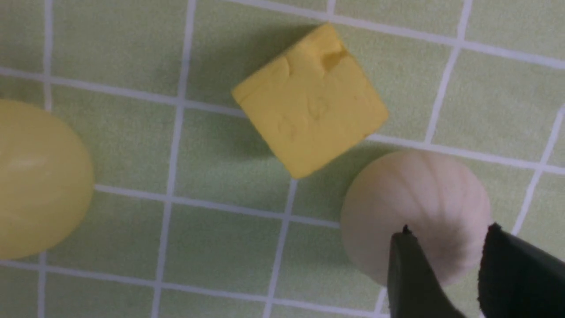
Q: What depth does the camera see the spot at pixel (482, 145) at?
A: From the viewpoint of this photo, the spot at pixel (482, 145) is 16.2 cm away.
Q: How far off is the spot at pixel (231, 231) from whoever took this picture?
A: The depth of the spot at pixel (231, 231) is 17.0 cm.
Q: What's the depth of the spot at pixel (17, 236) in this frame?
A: The distance between the camera and the spot at pixel (17, 236) comes out to 13.3 cm.
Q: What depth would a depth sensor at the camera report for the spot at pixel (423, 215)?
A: Seen from the camera, the spot at pixel (423, 215) lies at a depth of 12.7 cm.
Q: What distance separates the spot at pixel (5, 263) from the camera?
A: The scene depth at the spot at pixel (5, 263) is 17.2 cm.
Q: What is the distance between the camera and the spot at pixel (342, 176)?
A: Relative to the camera, the spot at pixel (342, 176) sits at a depth of 16.4 cm.
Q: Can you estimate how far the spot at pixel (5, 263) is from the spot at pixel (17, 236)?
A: Measured in 3D, the distance from the spot at pixel (17, 236) to the spot at pixel (5, 263) is 5.5 cm.
